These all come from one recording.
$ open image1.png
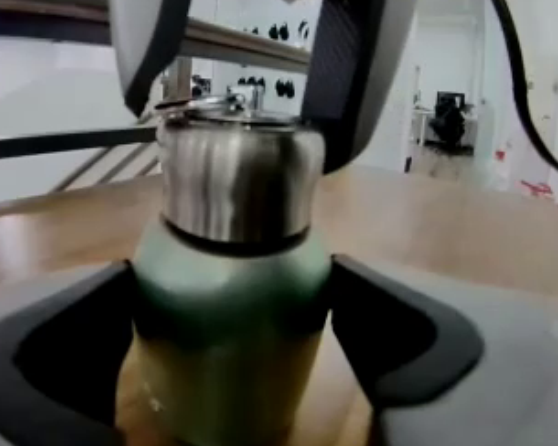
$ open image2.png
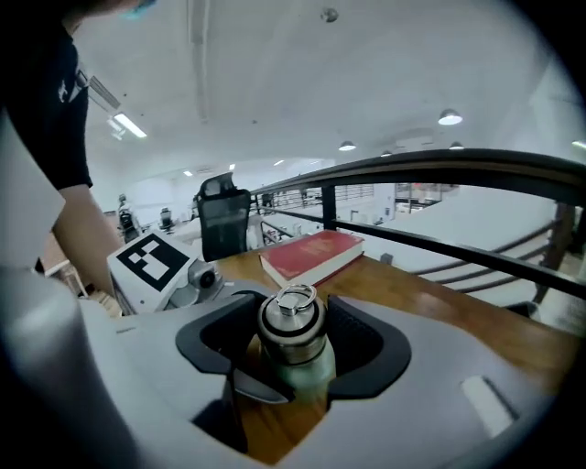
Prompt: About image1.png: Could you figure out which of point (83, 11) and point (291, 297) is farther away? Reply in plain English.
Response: Point (83, 11).

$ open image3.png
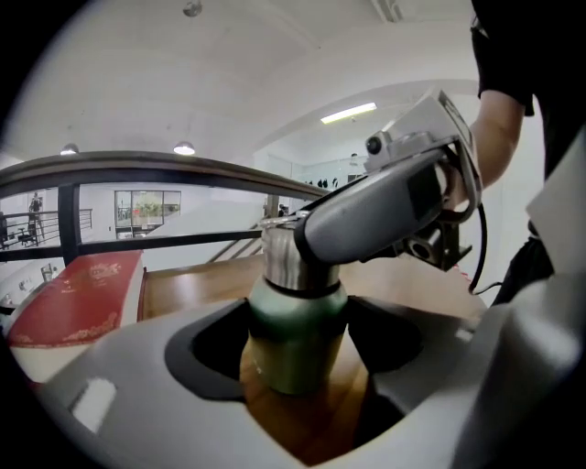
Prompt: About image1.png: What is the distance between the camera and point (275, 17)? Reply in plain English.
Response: About 2.94 m from the camera.

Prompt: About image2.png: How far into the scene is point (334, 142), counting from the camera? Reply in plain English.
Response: Close to 4.76 m.

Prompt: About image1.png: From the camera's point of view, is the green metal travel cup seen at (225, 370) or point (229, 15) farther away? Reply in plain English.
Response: I'd go with point (229, 15).

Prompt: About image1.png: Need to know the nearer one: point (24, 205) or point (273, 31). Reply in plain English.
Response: Going with point (24, 205).

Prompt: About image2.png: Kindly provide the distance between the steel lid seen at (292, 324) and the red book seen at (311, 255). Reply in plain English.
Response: Just about 0.26 m.

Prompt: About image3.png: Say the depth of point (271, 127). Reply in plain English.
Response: Maybe 1.95 m.

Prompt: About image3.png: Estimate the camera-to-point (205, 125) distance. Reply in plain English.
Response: About 2.81 m from the camera.

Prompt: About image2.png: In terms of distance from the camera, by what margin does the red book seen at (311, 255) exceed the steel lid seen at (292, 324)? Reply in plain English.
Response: Close to 0.25 m.

